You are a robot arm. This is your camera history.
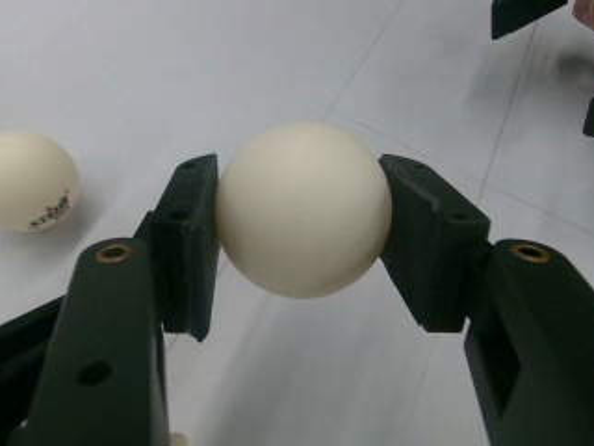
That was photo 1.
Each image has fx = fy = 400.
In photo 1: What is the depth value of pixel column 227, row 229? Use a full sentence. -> Along the camera's viewing axis, pixel column 227, row 229 is 9.9 cm out.
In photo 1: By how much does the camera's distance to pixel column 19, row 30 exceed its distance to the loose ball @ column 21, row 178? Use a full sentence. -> Subtracting the depth of the loose ball @ column 21, row 178 from that of pixel column 19, row 30 gives 8.5 cm.
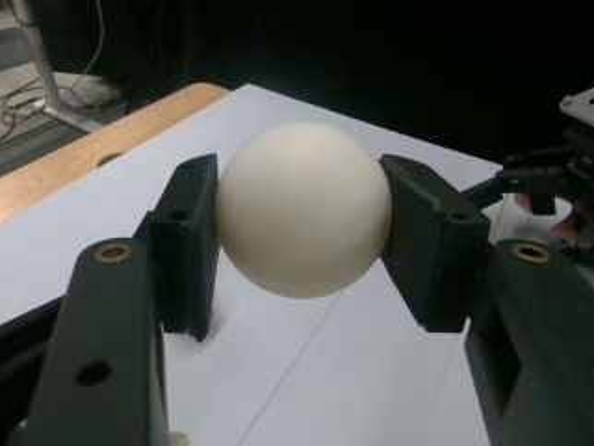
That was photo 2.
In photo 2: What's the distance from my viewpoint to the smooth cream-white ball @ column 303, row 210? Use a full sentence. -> The smooth cream-white ball @ column 303, row 210 has a depth from the camera of 9.0 cm.
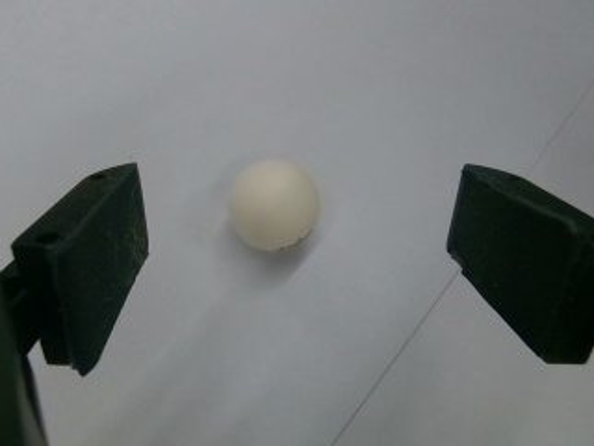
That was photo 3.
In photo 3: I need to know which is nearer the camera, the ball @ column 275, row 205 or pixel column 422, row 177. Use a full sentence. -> Measured from the camera, the closer of the ball @ column 275, row 205 and pixel column 422, row 177 is the ball @ column 275, row 205.
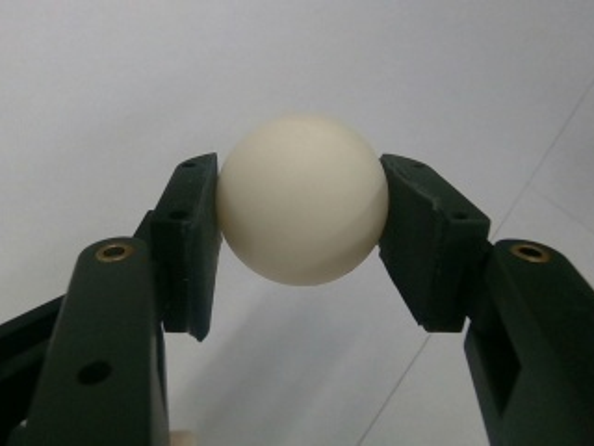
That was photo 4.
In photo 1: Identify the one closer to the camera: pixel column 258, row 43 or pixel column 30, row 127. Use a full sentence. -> Weighing pixel column 258, row 43 against pixel column 30, row 127 for camera distance, the nearer is pixel column 30, row 127.
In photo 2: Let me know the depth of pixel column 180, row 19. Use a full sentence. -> From the lens, pixel column 180, row 19 is about 148.4 cm away.
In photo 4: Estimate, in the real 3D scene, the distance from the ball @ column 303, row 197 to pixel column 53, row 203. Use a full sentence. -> The real-world distance between the ball @ column 303, row 197 and pixel column 53, row 203 is approximately 13.5 cm.
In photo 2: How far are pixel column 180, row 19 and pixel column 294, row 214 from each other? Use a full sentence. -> Measured in 3D, the distance from pixel column 180, row 19 to pixel column 294, row 214 is 165.0 cm.
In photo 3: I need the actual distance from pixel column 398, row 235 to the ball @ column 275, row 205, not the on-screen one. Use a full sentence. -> The ball @ column 275, row 205 lies at a distance from pixel column 398, row 235 of about 7.6 cm.
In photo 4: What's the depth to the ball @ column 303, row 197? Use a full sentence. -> The photo places the ball @ column 303, row 197 at a depth of 9.7 cm.
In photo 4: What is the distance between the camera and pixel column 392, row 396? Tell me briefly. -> The depth of pixel column 392, row 396 is 16.4 cm.
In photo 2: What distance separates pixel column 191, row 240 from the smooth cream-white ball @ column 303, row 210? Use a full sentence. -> distance from pixel column 191, row 240 to the smooth cream-white ball @ column 303, row 210 is roughly 2.6 cm
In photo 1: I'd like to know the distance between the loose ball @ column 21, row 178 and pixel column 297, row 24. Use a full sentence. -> The 3D distance between the loose ball @ column 21, row 178 and pixel column 297, row 24 comes to 20.2 cm.
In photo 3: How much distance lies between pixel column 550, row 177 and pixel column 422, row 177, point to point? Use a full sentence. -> The distance of pixel column 550, row 177 from pixel column 422, row 177 is about 8.3 cm.
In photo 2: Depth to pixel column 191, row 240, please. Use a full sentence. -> Seen from the camera, pixel column 191, row 240 lies at a depth of 7.7 cm.
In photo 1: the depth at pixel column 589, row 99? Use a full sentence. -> Along the camera's viewing axis, pixel column 589, row 99 is 27.3 cm out.
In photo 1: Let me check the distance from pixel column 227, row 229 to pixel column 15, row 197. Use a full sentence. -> distance from pixel column 227, row 229 to pixel column 15, row 197 is roughly 9.6 cm
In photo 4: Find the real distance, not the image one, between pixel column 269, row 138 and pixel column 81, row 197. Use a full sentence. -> The direct distance between pixel column 269, row 138 and pixel column 81, row 197 works out to 12.0 cm.
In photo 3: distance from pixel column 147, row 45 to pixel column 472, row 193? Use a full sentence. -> The segment joining pixel column 147, row 45 and pixel column 472, row 193 has a length of 20.7 cm.
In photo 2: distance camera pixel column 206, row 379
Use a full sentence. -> The camera is separated from pixel column 206, row 379 by 26.6 cm.
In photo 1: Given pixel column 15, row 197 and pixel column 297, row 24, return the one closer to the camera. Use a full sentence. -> Checking pixel column 15, row 197 against pixel column 297, row 24, the one with less depth is pixel column 15, row 197.
